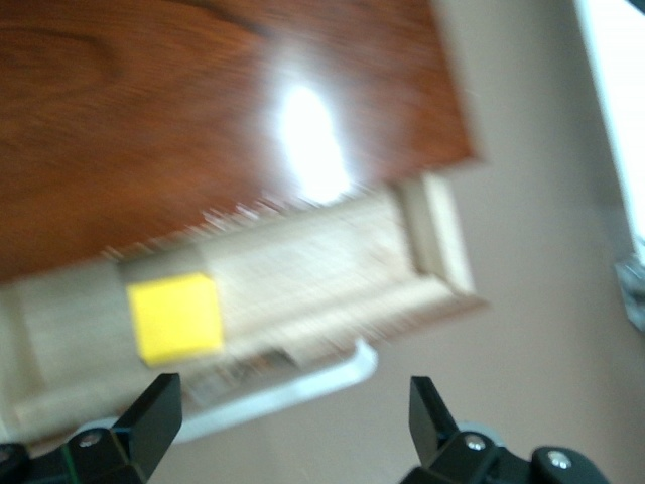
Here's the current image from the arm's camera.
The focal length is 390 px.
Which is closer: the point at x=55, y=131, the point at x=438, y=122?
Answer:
The point at x=55, y=131.
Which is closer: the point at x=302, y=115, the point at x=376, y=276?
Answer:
The point at x=302, y=115.
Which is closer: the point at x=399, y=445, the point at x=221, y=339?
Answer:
The point at x=221, y=339.
